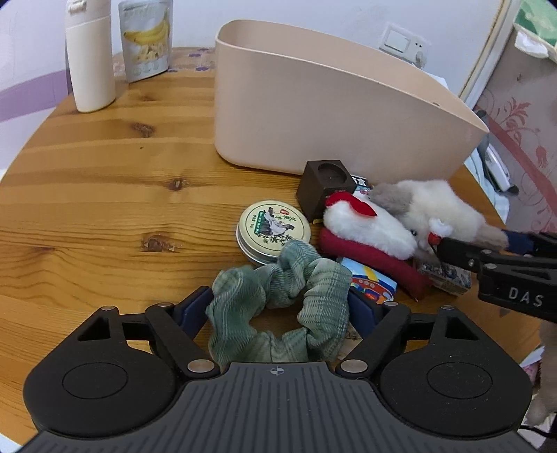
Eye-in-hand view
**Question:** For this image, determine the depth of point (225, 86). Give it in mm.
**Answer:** 172 mm

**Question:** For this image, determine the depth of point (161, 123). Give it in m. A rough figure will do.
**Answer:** 0.27 m

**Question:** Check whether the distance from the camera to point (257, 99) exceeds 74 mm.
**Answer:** yes

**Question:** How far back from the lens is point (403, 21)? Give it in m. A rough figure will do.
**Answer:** 0.47 m

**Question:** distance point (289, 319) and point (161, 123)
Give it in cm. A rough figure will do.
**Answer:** 26 cm

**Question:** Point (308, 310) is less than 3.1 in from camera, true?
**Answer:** no

